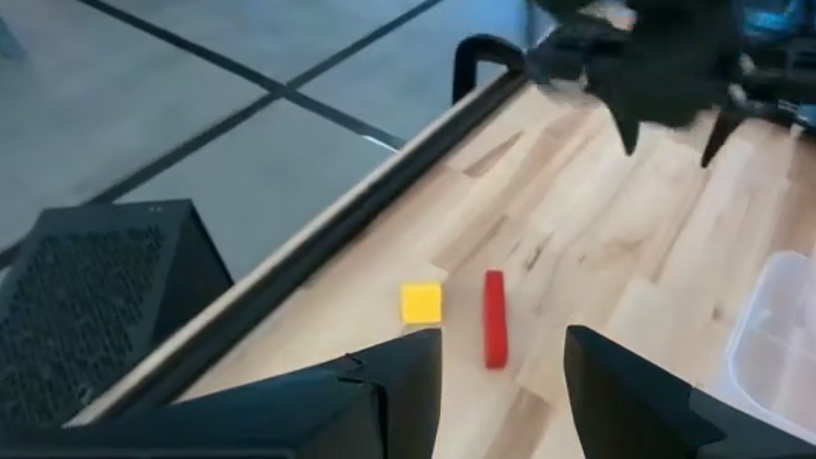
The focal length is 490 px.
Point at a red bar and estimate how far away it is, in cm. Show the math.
Position in the image: (493, 304)
Opposite edges: (493, 270), (497, 367)
Size in the image = √((497 - 493)² + (367 - 270)²) = 97 px
Physical size ≈ 7.9 cm
Distance = focal length × physical size / size in the image = 490 × 7.9 / 97 = 39.9 cm
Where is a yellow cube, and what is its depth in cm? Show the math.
Position in the image: (420, 295)
Opposite edges: (401, 303), (441, 303)
Size in the image = 441 - 401 = 40 px
Physical size ≈ 3.1 cm
Distance = focal length × physical size / size in the image = 490 × 3.1 / 40 = 38.0 cm
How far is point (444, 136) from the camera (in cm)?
52.9
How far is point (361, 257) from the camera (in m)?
0.43
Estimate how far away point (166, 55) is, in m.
2.28
